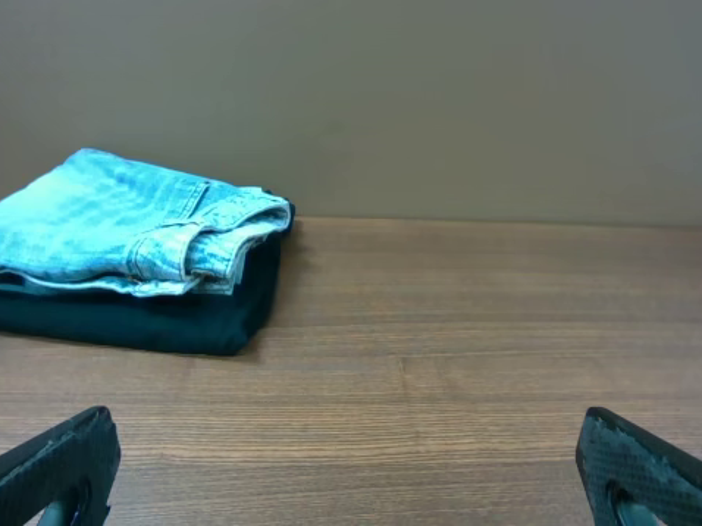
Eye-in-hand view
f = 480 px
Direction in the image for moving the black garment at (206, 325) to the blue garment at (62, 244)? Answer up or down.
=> up
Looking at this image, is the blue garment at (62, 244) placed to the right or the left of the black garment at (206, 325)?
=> left
